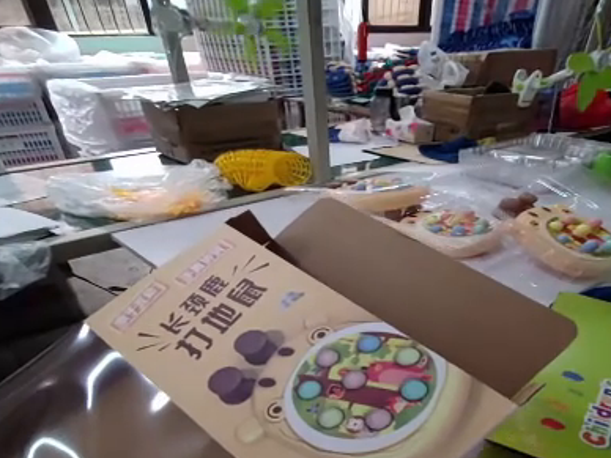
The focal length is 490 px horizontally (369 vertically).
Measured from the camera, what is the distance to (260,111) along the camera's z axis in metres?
1.46

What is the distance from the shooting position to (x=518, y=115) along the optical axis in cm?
160.4

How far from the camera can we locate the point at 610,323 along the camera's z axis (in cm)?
58.0

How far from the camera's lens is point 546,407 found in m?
0.44

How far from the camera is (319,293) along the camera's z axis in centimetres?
32.4

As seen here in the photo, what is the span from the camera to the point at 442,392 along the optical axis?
9.99 inches

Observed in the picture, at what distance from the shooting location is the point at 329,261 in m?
0.42

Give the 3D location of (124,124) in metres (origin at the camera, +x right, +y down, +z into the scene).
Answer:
(-0.726, -0.540, 2.298)

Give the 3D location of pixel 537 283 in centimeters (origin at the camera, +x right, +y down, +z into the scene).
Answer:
(33.7, 10.4, 67.1)

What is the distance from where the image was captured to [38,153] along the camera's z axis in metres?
3.91

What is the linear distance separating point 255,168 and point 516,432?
96.4 cm

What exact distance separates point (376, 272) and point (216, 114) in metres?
1.16

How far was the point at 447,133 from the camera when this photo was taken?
1.60 meters

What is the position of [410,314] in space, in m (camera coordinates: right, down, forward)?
(0.080, 0.086, 0.357)
